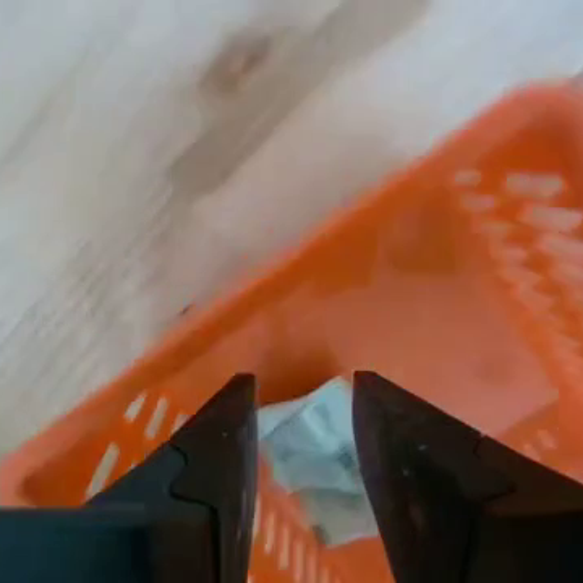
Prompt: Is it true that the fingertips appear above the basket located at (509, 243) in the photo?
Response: No.

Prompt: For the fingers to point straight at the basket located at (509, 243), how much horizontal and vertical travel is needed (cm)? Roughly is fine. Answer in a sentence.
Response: In the plane normal to the approach direction, the tool must move to align with the basket by 5cm right and 2cm up.

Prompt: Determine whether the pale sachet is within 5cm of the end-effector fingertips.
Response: yes

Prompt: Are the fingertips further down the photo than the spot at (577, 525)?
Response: No.

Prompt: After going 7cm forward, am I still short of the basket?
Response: no

